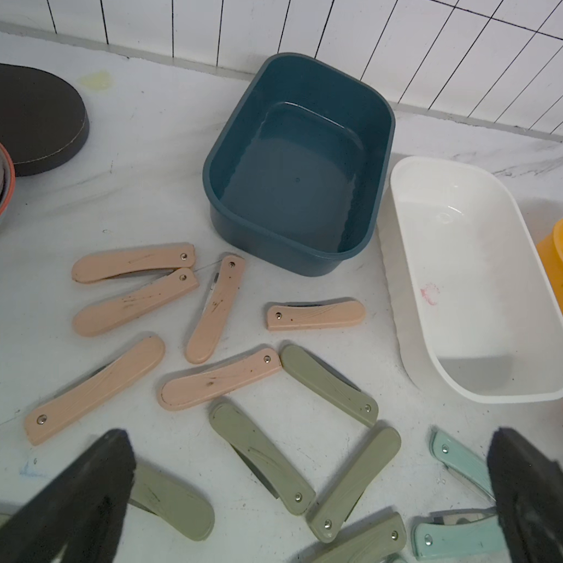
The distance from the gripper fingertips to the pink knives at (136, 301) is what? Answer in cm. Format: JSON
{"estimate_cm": 25.1}
